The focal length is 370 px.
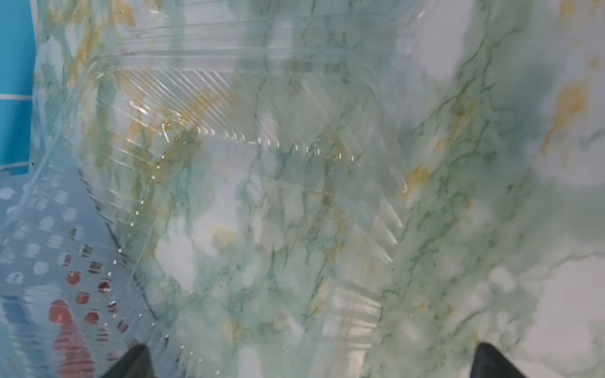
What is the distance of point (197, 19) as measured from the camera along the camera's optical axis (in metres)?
0.181

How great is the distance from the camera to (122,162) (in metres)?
0.256

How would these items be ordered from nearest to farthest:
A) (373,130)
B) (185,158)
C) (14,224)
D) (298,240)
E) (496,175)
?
1. (496,175)
2. (373,130)
3. (298,240)
4. (185,158)
5. (14,224)

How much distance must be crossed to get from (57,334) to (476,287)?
0.814ft

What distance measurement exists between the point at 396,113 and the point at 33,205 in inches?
10.50

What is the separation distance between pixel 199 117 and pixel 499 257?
152 millimetres

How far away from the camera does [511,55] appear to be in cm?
11.0

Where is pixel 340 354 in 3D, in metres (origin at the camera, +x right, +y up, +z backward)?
(0.018, -0.072, -0.184)

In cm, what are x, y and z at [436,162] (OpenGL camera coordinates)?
(4.8, 0.9, -13.2)

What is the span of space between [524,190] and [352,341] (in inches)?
3.87

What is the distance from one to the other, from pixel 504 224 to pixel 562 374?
0.049m

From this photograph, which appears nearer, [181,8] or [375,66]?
[375,66]

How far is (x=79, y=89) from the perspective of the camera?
0.267 metres

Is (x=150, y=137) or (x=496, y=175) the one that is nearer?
(x=496, y=175)

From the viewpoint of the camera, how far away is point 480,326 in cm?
13.9

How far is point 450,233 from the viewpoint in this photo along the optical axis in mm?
136

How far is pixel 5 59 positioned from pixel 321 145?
34.8cm

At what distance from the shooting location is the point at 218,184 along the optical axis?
0.203 meters

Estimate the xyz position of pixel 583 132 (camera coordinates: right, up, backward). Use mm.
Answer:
(80, 15, -105)

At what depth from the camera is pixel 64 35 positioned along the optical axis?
0.261m

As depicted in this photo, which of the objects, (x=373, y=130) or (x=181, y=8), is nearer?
(x=373, y=130)

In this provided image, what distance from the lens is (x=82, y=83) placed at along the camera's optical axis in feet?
0.860

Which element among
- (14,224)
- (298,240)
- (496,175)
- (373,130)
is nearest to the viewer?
(496,175)
